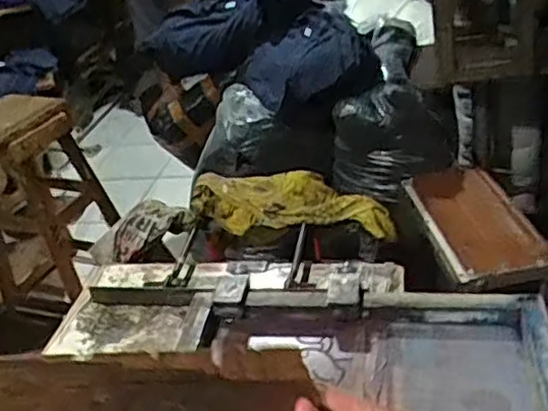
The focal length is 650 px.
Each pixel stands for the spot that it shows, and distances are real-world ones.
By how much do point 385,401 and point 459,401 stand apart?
4.10 inches

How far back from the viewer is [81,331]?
3.808ft

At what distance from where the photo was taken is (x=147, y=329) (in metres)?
1.125

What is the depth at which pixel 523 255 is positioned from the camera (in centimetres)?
145.0

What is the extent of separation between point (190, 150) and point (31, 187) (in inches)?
24.19

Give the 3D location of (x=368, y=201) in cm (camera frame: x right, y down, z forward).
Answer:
(19.2, -0.7, 131.7)

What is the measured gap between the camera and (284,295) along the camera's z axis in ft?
3.596

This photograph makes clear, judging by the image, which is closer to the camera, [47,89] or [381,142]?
[381,142]

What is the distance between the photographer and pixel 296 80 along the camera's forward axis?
174.9 centimetres

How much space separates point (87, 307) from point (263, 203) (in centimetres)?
38.9

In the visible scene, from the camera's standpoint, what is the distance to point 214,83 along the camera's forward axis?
2.264m

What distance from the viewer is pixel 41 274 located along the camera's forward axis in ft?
8.535

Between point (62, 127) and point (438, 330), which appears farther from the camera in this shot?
point (62, 127)

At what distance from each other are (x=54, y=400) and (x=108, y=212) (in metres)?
2.376

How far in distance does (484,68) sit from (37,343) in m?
1.871

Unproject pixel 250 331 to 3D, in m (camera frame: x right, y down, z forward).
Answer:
(-0.039, 0.208, 1.082)

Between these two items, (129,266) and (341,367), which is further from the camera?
(129,266)

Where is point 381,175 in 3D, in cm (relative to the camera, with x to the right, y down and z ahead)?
(31.5, -8.8, 189.3)

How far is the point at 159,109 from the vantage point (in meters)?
2.495

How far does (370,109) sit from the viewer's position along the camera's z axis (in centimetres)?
178.9

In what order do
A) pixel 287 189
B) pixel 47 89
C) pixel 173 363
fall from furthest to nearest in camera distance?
1. pixel 47 89
2. pixel 287 189
3. pixel 173 363

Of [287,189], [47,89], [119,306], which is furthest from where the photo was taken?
[47,89]

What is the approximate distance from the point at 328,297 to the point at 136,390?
0.733 m
